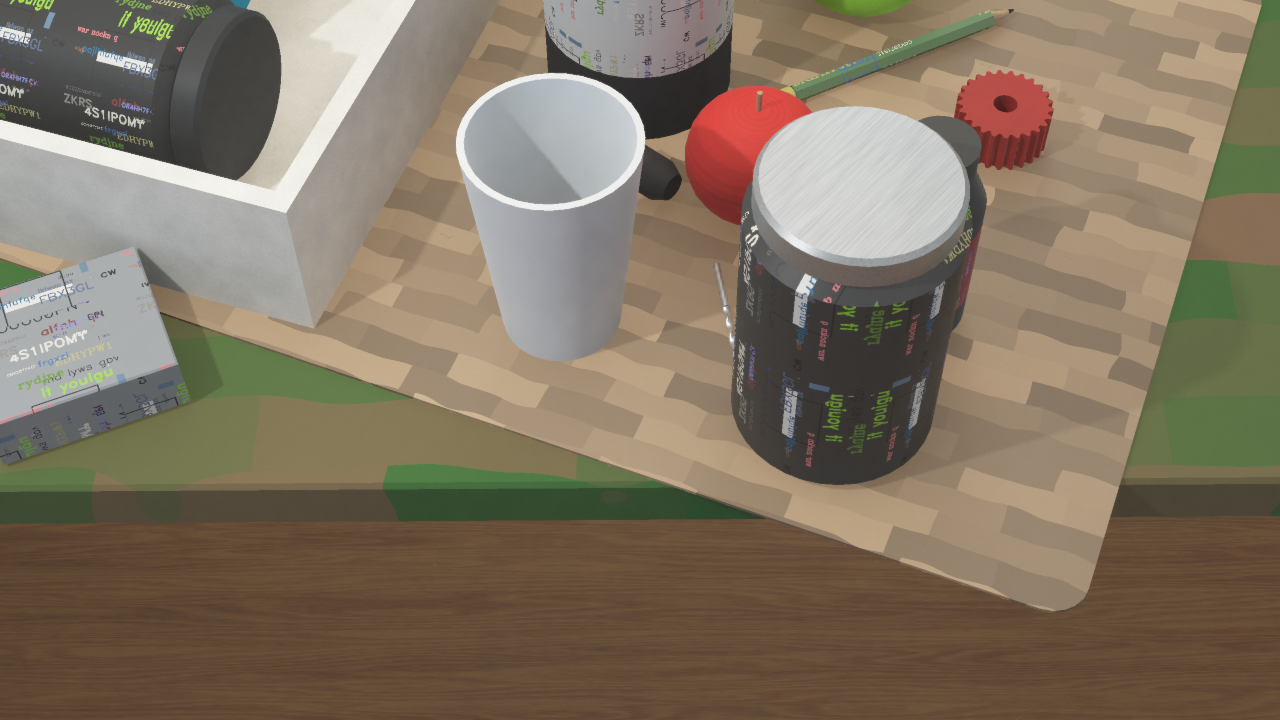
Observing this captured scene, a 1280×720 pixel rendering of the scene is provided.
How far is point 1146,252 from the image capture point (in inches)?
31.74

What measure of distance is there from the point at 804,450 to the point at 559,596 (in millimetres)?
805

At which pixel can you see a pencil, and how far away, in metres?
(896, 54), 0.872 metres

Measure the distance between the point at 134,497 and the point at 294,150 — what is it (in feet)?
0.62

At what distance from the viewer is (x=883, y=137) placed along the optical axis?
25.85 inches

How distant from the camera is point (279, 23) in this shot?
2.937 ft

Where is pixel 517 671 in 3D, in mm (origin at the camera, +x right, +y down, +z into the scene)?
(-98, 249, 1448)

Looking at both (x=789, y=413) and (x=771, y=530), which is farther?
(x=771, y=530)

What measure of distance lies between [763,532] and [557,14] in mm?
786

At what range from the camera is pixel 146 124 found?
771 millimetres

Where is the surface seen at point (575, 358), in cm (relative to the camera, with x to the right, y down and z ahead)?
(-2.7, -0.1, 77.1)

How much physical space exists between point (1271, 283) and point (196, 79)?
47.4 centimetres

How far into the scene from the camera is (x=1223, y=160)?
33.13 inches

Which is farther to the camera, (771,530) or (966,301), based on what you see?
(771,530)

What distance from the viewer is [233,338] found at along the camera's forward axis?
782mm

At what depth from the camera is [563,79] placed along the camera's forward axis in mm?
721

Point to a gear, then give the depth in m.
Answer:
(1006, 117), 0.828 m

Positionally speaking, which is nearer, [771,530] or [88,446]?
[88,446]

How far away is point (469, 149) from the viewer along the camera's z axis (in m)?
0.71
